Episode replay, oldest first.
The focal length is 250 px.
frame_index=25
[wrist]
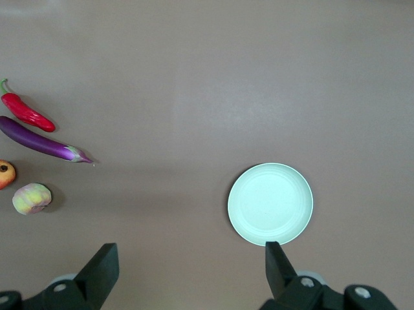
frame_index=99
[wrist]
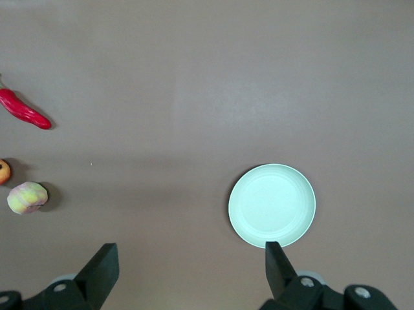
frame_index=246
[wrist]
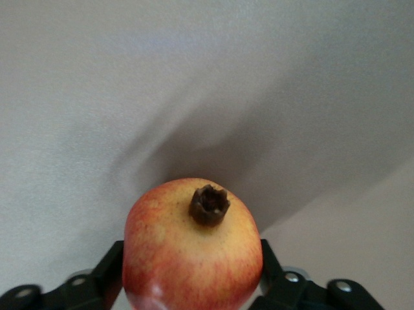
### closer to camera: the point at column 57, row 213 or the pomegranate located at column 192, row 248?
pomegranate located at column 192, row 248

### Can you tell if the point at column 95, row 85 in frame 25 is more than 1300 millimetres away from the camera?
no

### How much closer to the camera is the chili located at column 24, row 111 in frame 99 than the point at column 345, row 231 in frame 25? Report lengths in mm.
105

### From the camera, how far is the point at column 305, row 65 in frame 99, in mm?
621

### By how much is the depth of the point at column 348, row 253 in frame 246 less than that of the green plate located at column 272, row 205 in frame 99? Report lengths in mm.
469

